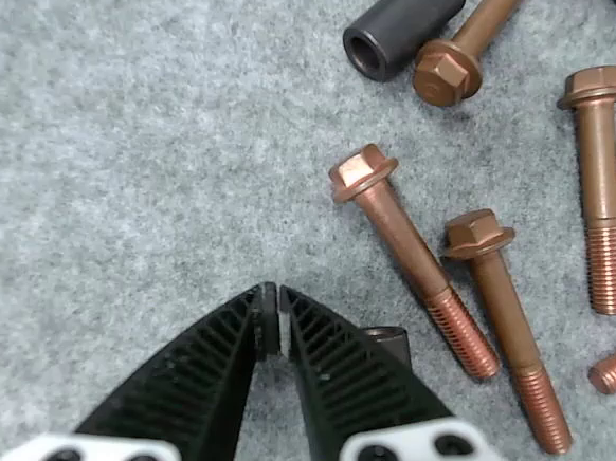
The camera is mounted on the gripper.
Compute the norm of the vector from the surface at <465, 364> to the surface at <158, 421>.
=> That's roughly 8.4 cm.
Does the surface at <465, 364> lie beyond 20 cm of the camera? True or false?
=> false
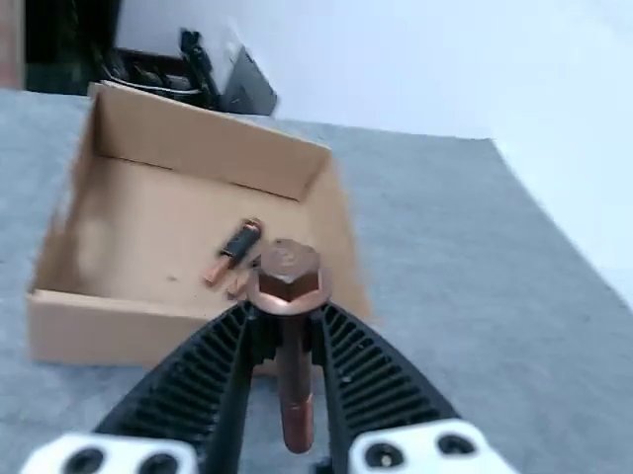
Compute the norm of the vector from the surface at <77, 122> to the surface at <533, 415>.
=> That's roughly 47.9 cm.
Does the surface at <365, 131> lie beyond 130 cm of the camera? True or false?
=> false
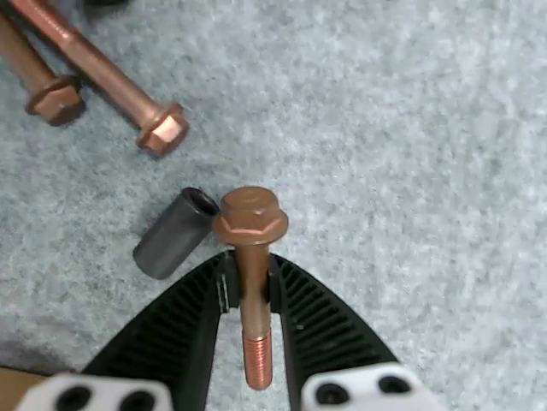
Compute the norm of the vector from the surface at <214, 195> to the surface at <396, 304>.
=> That's roughly 9.1 cm.
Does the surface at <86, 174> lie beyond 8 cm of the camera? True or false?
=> true
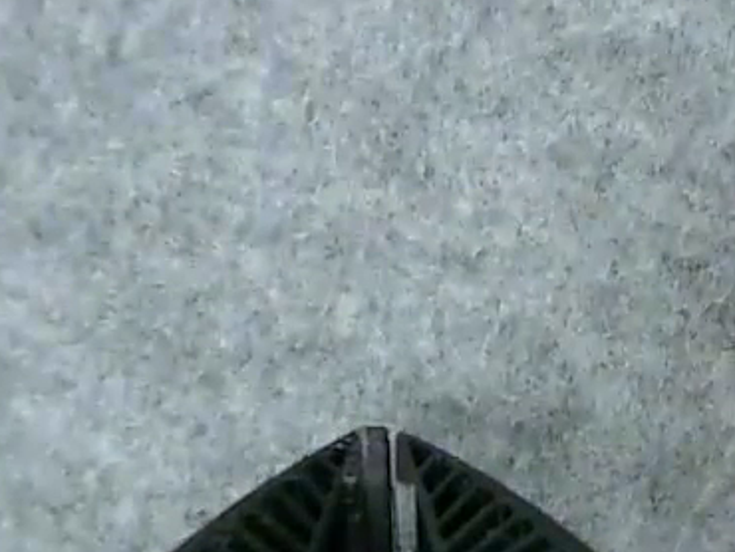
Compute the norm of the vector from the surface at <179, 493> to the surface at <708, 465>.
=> That's roughly 8.5 cm.
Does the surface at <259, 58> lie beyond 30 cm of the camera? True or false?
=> false
